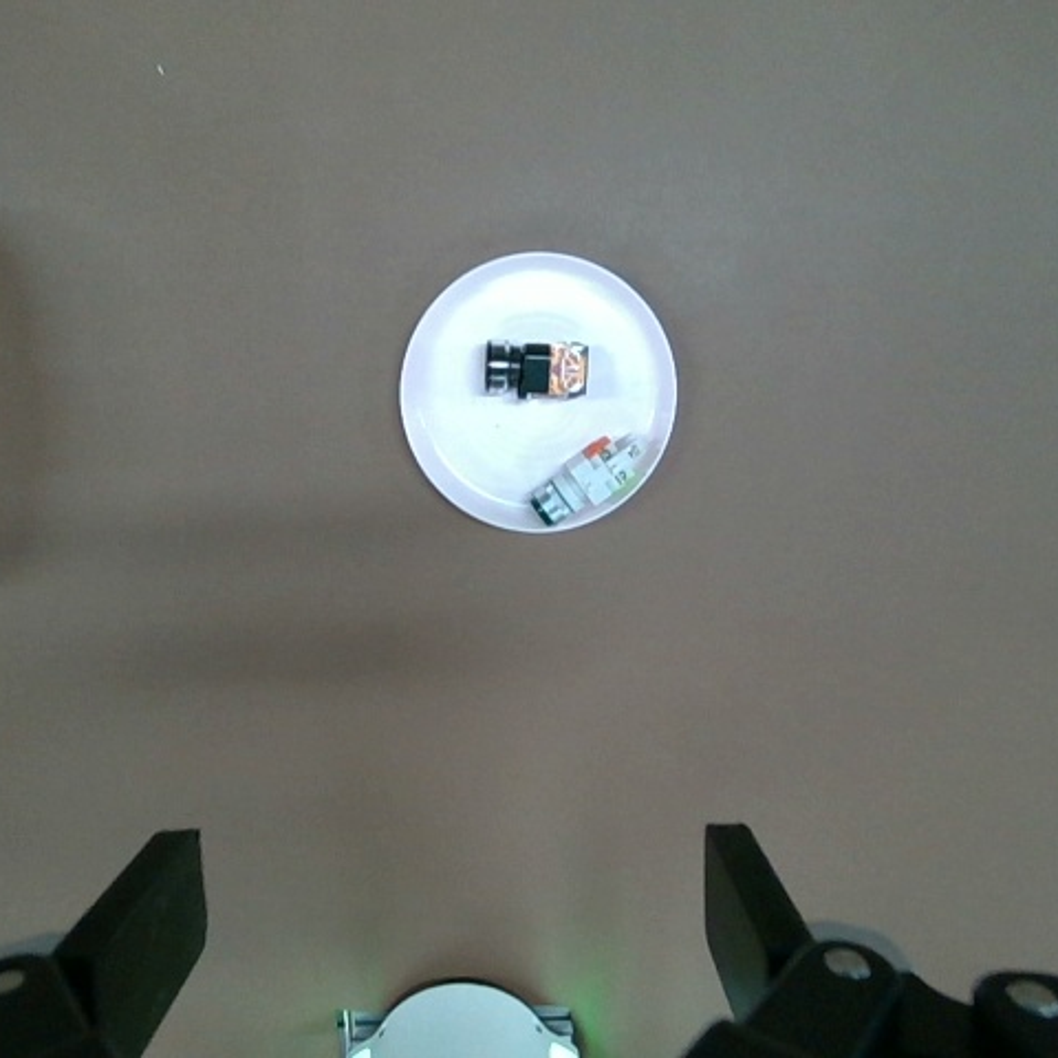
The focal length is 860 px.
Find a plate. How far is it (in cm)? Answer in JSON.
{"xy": [461, 441], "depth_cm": 58.6}
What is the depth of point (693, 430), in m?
0.588
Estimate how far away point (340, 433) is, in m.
0.586
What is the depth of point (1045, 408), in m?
0.589
